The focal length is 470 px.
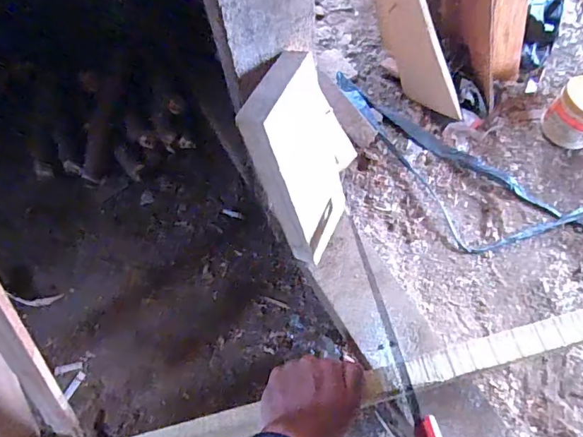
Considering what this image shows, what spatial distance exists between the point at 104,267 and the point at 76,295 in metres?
0.05

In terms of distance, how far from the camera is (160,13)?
754 millimetres

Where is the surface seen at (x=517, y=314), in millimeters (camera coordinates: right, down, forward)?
(347, 147, 686)

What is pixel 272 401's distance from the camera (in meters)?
0.48

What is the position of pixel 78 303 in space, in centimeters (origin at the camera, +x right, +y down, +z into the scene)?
(-28.8, 11.6, 66.3)

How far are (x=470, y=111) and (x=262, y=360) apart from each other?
58.1 centimetres

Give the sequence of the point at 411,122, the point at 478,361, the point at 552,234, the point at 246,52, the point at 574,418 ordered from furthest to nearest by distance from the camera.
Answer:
the point at 411,122, the point at 552,234, the point at 574,418, the point at 478,361, the point at 246,52

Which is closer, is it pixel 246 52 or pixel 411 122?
pixel 246 52

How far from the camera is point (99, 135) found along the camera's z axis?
2.505 ft

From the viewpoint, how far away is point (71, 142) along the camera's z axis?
762 mm

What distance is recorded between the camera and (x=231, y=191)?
731 mm

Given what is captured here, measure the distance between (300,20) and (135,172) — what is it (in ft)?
1.36

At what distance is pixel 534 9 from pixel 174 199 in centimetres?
75.0

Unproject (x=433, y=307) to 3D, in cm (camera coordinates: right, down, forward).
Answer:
(21.1, 13.2, 67.4)

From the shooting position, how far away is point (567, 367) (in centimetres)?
63.7

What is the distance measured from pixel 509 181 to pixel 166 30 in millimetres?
626

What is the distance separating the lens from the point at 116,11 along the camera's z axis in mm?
762

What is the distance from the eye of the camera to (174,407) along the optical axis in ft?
1.95

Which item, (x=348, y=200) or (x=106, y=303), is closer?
(x=106, y=303)

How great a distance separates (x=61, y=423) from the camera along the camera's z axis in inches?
21.07

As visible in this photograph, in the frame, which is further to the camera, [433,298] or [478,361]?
[433,298]

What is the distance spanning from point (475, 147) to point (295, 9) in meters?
0.52

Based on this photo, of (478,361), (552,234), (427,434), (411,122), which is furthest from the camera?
(411,122)
